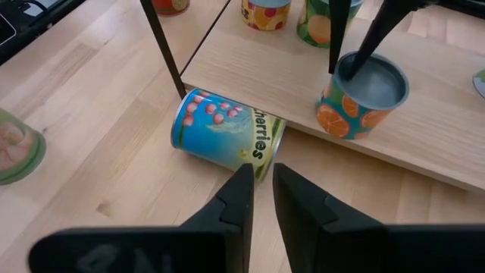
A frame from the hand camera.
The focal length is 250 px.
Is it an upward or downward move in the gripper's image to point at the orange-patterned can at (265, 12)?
up
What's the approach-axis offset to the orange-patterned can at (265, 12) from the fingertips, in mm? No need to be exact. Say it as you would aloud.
two hundred twenty-nine millimetres
